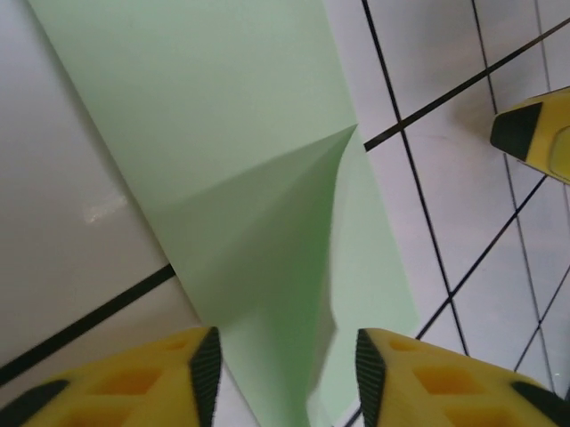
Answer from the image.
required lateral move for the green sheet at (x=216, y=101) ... Left.
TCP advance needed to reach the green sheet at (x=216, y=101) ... 4.6 cm.
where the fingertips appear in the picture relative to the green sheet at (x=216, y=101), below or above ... Below.
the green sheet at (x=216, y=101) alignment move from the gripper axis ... Left 2.3 cm, then up 5.5 cm.
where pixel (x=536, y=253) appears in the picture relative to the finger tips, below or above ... Above.
